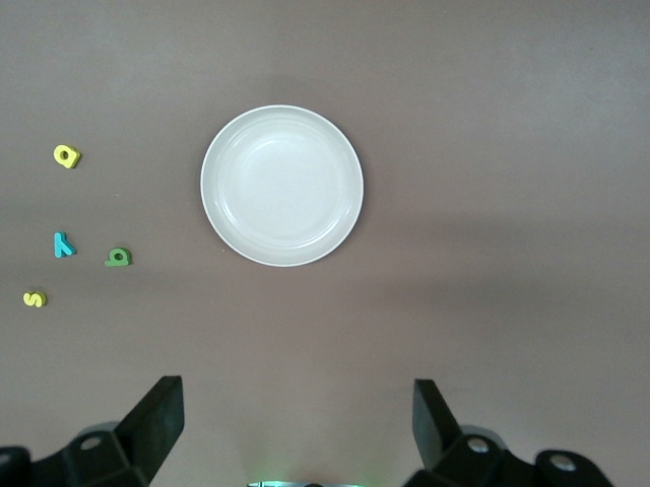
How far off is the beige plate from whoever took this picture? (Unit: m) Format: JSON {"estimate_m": 0.500}
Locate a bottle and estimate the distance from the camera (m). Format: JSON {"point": null, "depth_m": null}
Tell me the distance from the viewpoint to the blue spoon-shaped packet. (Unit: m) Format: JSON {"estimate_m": null}
